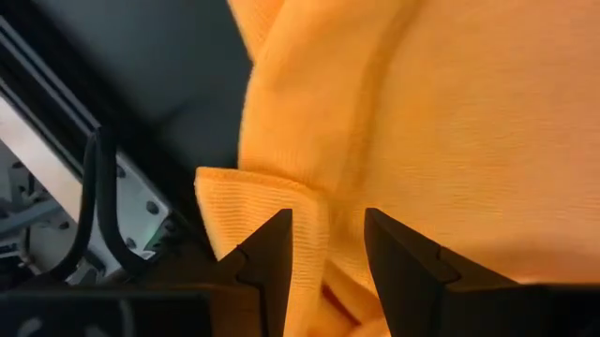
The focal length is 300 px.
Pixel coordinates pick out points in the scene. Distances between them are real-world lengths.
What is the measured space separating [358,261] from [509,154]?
70 millimetres

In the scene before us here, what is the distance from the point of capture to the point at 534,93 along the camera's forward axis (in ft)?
0.279

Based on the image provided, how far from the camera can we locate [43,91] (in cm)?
18.3

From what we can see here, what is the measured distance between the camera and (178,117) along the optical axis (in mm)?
160

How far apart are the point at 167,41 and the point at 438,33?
0.118 m

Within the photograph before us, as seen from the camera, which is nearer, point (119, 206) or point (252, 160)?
point (252, 160)

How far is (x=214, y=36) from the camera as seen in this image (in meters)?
0.129

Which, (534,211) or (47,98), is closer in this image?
(534,211)

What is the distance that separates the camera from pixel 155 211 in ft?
0.575

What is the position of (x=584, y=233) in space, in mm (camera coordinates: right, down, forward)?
(87, 19, 92)

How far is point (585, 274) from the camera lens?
0.316ft

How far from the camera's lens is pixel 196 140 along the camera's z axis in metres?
0.161

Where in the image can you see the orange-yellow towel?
(330, 267)

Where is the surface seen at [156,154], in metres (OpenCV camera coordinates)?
(-0.084, -0.009, 0.174)

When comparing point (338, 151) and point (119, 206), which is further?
point (119, 206)

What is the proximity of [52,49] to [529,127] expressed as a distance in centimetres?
23.6

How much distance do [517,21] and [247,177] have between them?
100 millimetres

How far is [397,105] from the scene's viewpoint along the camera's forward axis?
0.345ft
